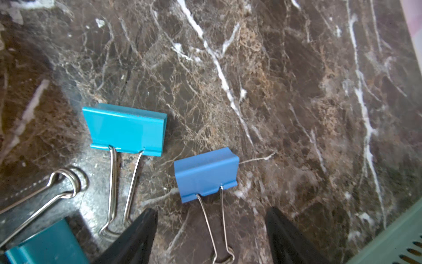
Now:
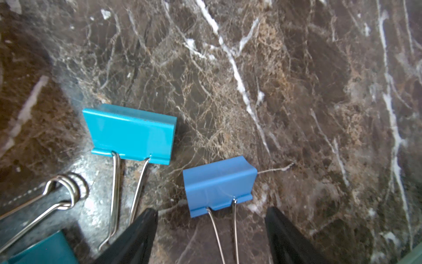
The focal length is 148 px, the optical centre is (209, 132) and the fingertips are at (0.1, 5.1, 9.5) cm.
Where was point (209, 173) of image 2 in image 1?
[198, 163]
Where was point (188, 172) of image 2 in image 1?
[178, 163]
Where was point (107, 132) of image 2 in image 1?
[105, 128]
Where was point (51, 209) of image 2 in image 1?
[55, 199]
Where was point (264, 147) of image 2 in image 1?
[247, 139]
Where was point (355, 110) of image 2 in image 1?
[329, 103]
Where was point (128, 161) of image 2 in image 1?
[124, 155]
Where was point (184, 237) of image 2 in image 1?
[177, 222]
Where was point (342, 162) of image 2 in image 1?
[319, 150]
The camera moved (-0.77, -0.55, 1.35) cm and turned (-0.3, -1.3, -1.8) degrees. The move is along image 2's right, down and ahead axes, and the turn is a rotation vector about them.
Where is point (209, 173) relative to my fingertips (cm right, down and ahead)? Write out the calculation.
Same point in image 1: (198, 163)
Lens distortion: small
With the camera's turn undone = (198, 163) rotated by (0.3, 1.3, 1.8) degrees = (200, 162)
Shift in y = 162 - 173 = -11 px
Pixels from centre = 162 - 132 = 30 px
Depth = (focal length * move down - pixels from centre * move ahead) / shift = (148 * (-0.55) - 30 * 1.35) / (-11) = (-81.4 - 40.5) / (-11) = -121.9 / (-11) = 11.1 cm
Right of the camera ≈ 0.0 cm
Down from the camera ≈ 2.9 cm
Offset = (right, down, depth) - fingertips = (0.0, 2.9, 11.1) - (0.1, 5.1, 9.5) = (-0.1, -2.2, 1.6) cm
Is that point where the fingertips would close? no
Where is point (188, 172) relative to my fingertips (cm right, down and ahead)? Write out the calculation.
Same point in image 1: (178, 163)
Lens distortion: small
With the camera's turn undone = (178, 163) rotated by (0.3, 1.3, 1.8) degrees = (181, 161)
Shift in y = 161 - 172 = -11 px
Pixels from centre = 161 - 132 = 29 px
Depth = (focal length * move down - pixels from centre * move ahead) / shift = (148 * (-0.55) - 29 * 1.35) / (-11) = (-81.4 - 39.15) / (-11) = -120.55 / (-11) = 11.0 cm
Right of the camera ≈ -1.6 cm
Down from the camera ≈ 2.8 cm
Offset = (right, down, depth) - fingertips = (-1.6, 2.8, 11.0) - (0.1, 5.1, 9.5) = (-1.7, -2.3, 1.5) cm
Is that point where the fingertips would close? no
